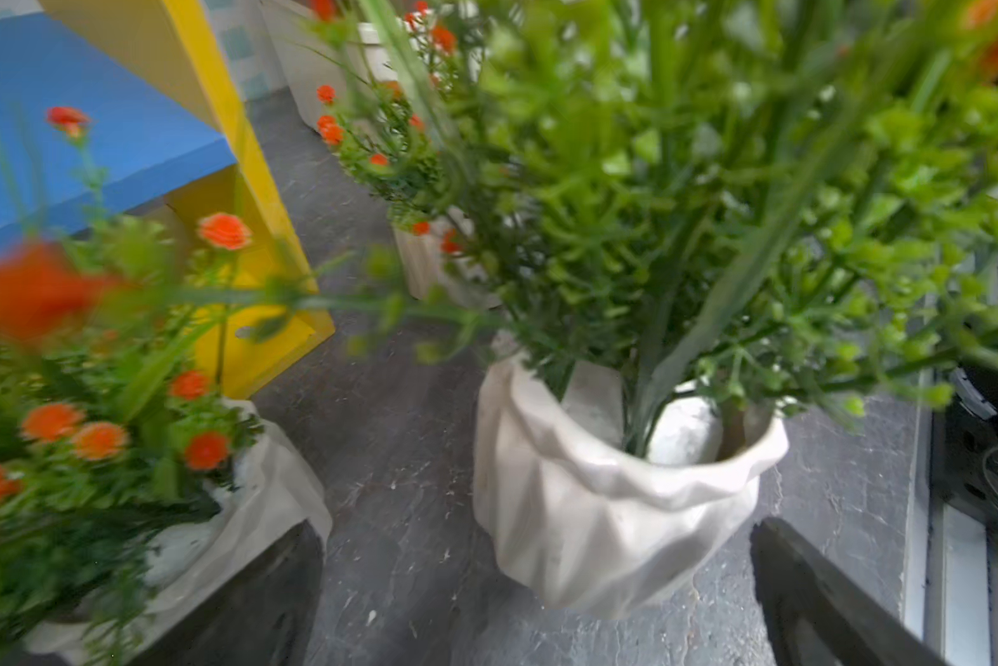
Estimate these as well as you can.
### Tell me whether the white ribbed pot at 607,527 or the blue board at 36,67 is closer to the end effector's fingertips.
white ribbed pot

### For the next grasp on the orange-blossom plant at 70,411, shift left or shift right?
left

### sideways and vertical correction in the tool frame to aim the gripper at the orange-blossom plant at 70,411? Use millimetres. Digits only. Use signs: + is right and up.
(-105, 26)

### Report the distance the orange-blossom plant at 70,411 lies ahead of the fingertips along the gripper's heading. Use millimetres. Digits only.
13

